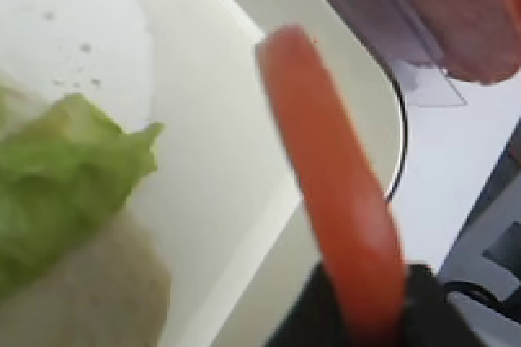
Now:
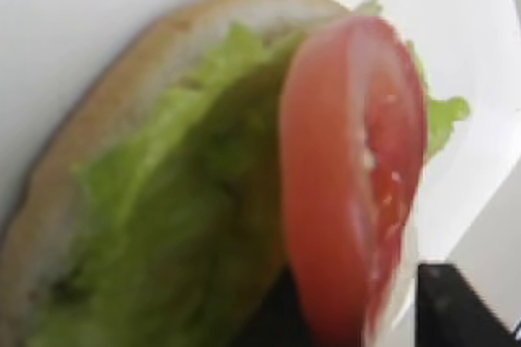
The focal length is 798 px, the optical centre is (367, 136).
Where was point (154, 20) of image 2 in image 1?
out of view
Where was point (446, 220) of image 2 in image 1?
[246, 231]
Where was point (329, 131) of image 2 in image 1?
out of view
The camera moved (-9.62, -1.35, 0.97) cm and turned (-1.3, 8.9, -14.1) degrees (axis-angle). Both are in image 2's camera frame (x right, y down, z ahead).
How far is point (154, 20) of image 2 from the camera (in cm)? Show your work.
Same point in image 1: out of view, so can't triangulate
Estimated depth ≈ 12.9 cm
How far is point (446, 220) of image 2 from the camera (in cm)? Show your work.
Same point in image 1: (246, 231)
Lens distortion: small
With the camera's turn undone = (246, 231) rotated by (1.3, -8.9, 14.1) degrees = (98, 167)
Shift in x = 98 - 446 = -348 px
Pixels from centre = 98 - 367 = -269 px
Depth = (focal length * move right - pixels from centre * move ahead) / shift = (798 * (-9.62) - (-269) * 0.97) / (-348) = (-7676.76 - (-260.93)) / (-348) = -7415.83 / (-348) = 21.3 cm
